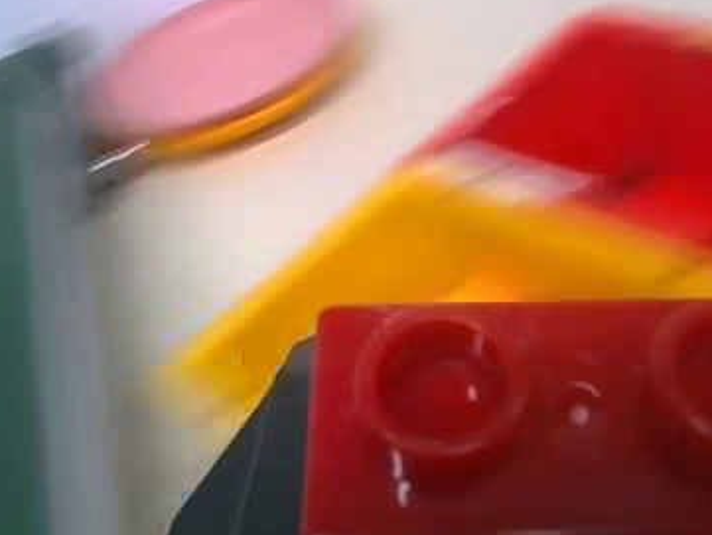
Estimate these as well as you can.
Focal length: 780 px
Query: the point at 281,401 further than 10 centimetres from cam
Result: No.
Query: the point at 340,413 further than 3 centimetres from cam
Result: Yes.
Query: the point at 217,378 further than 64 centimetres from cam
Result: No.
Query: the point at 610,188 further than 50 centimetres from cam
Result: No.
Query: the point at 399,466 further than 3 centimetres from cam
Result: Yes.
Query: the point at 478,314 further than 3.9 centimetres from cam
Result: Yes.
